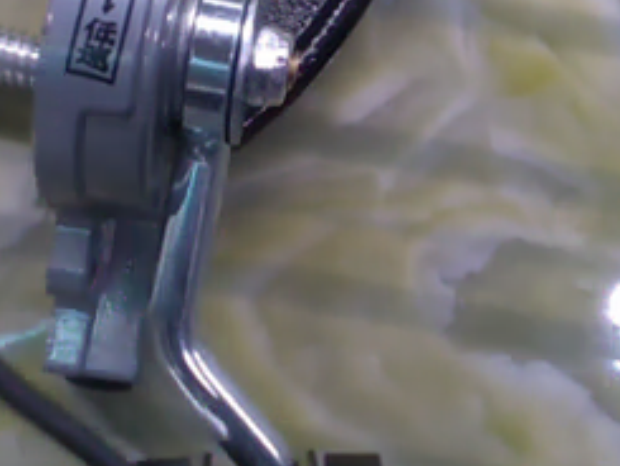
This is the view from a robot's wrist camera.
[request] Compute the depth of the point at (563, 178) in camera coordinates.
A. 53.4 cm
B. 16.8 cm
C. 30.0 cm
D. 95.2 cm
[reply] C.
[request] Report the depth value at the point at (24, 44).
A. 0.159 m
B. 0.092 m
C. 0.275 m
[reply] C.
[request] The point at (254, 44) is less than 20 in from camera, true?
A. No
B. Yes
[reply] B.
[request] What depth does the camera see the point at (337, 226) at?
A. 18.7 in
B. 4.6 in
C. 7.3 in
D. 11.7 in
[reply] D.
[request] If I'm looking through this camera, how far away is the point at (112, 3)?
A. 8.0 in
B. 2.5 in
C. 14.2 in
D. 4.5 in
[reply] A.
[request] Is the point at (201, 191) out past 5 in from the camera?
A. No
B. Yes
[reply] B.
